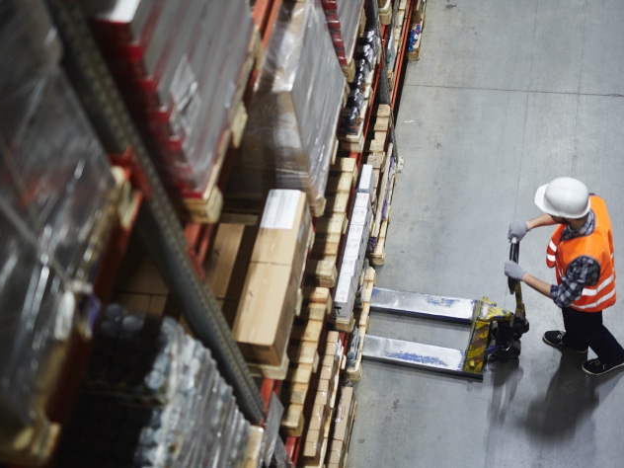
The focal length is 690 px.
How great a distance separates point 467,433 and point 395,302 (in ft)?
4.72

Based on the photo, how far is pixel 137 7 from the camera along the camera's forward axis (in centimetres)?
232

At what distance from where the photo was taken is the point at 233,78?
3194mm

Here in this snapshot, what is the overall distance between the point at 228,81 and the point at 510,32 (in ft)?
22.0

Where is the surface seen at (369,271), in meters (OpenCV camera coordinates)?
(0.57, 0.37, 6.81)

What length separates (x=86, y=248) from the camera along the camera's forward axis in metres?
2.10

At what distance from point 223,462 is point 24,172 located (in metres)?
2.06

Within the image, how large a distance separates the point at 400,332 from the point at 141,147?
480 centimetres

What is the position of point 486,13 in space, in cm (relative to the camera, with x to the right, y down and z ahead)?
(232, -293, 912)

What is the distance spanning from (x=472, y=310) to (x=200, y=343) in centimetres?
412

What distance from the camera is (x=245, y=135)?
4.05 meters

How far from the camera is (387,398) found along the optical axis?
21.0 feet

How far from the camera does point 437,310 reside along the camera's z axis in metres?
6.75

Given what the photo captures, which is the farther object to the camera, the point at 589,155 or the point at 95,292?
the point at 589,155

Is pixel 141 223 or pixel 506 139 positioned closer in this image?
pixel 141 223

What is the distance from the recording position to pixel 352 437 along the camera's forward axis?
6283 millimetres

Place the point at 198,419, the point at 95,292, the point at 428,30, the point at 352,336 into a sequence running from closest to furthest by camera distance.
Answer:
the point at 95,292
the point at 198,419
the point at 352,336
the point at 428,30

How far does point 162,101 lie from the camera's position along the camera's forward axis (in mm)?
2573

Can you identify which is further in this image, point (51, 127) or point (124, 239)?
point (124, 239)

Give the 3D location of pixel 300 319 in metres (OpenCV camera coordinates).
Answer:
(-0.08, 0.64, 5.17)

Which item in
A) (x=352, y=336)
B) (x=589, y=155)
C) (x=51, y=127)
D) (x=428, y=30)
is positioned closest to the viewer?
(x=51, y=127)

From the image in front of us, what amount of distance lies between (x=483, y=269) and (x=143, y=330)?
484 centimetres

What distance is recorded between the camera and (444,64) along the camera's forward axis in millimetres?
8707
